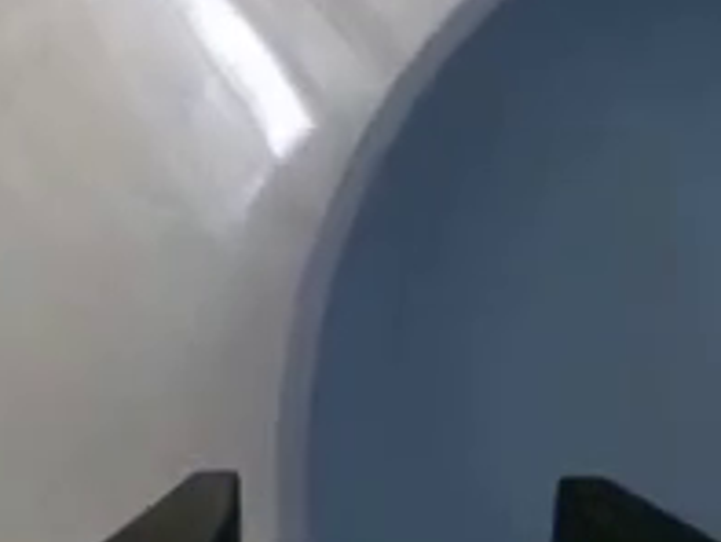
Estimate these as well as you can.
In this image, the depth of pixel 693,382 is roughly 0.223 m.
The segment joining pixel 565,250 and pixel 715,20 has a length of 0.047 m.
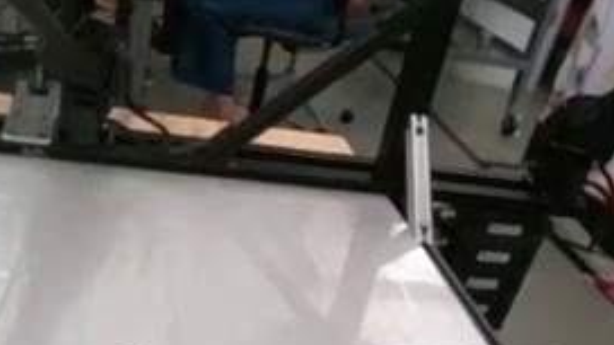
In this image, the depth of pixel 529,199 is roughly 0.937 m.
The segment joining pixel 262,249 and pixel 177,16 has a length of 1.796 m.
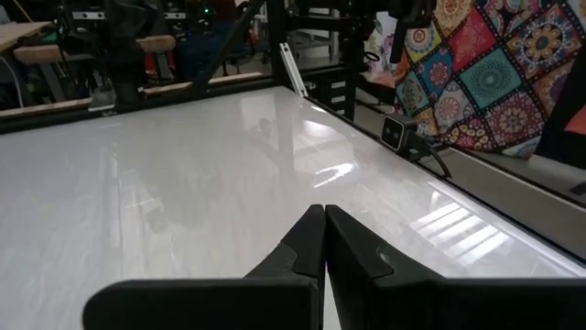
In this image, the depth of pixel 24,85 is roughly 1.596 m.
The segment joining pixel 54,230 and pixel 542,146 has a length of 2.239 m.
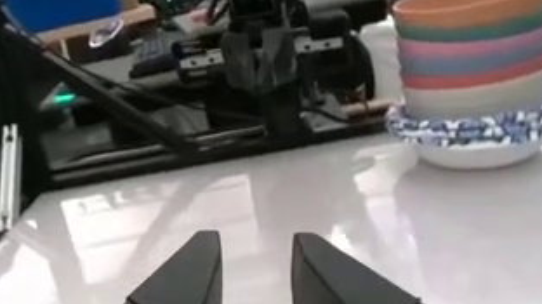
In this image, the depth of pixel 363,117 is roughly 0.766 m.
The segment joining pixel 438,61 and pixel 32,155 has a length of 0.509 m.
